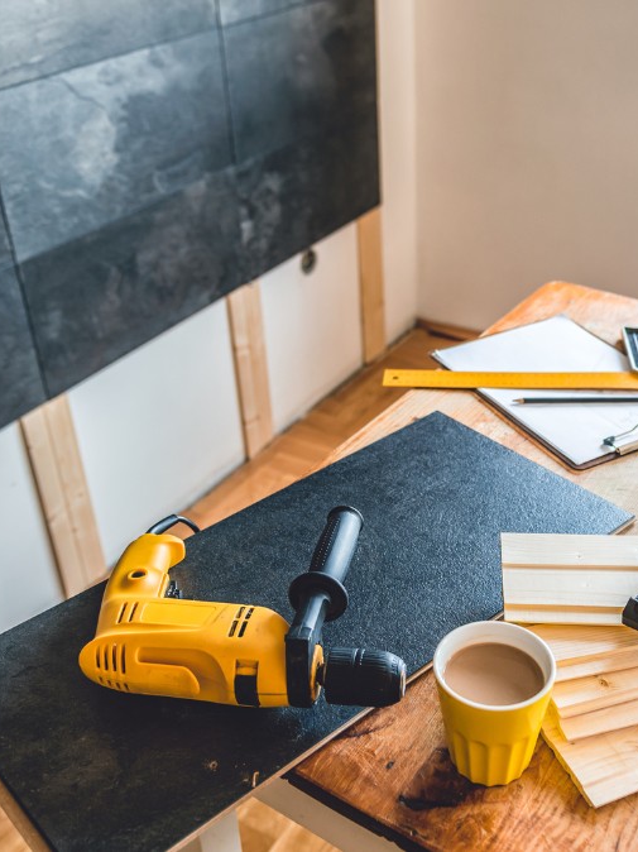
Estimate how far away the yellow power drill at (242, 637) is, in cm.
84.8
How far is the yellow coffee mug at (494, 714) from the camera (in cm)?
80.7
